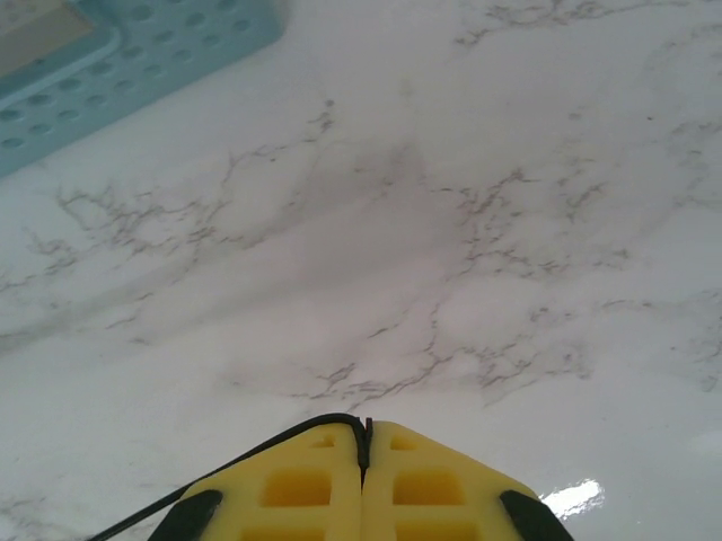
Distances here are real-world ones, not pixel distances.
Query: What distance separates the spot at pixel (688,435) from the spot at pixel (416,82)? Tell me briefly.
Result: Around 19.0 cm.
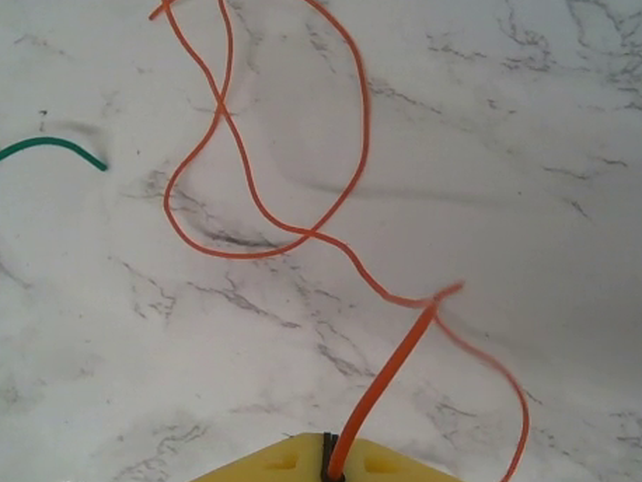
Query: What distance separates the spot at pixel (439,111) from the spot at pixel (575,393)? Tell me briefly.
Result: Around 11.5 cm.
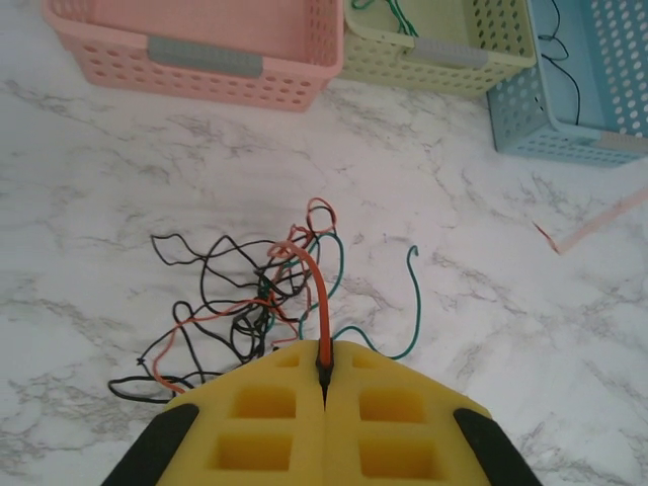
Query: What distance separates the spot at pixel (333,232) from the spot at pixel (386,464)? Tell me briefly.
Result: Around 31.3 cm.
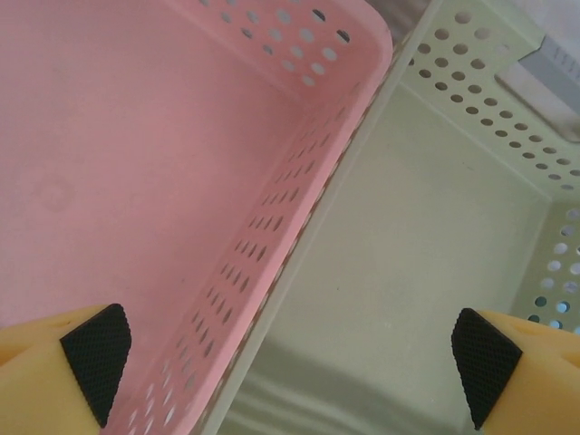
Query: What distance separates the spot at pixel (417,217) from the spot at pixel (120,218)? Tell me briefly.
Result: Around 19.2 cm.
